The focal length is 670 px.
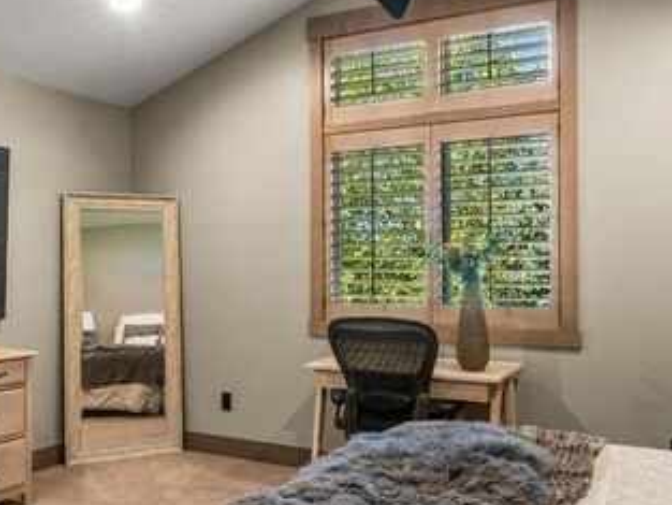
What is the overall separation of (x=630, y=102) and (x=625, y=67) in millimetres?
181

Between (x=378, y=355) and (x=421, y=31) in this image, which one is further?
(x=421, y=31)

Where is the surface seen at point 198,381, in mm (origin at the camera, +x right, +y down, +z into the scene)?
(-972, 923, 4689)

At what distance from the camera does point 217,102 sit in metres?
4.72

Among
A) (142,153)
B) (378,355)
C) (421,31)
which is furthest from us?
(142,153)

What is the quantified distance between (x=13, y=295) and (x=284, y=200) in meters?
1.78

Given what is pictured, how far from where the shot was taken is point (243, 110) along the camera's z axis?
4620mm

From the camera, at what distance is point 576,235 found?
3603 mm

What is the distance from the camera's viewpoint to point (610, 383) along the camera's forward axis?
347 centimetres

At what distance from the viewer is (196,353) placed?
4.71 m

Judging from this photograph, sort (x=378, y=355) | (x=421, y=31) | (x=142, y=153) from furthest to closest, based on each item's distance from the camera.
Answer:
(x=142, y=153) → (x=421, y=31) → (x=378, y=355)

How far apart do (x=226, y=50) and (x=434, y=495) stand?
12.4ft

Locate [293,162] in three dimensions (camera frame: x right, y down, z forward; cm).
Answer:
(-28, -57, 443)

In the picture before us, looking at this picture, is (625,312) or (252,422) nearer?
(625,312)

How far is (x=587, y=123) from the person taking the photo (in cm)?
362

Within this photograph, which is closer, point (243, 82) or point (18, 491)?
point (18, 491)

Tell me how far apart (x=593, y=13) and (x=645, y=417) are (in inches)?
84.2

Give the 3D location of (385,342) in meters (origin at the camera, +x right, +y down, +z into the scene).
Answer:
(0.25, 0.46, 3.30)

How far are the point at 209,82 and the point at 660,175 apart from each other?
2.95 meters

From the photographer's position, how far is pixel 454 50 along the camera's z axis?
4.04 m

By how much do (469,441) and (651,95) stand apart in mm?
2380

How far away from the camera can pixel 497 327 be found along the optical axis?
378 centimetres

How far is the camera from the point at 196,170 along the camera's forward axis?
15.7ft
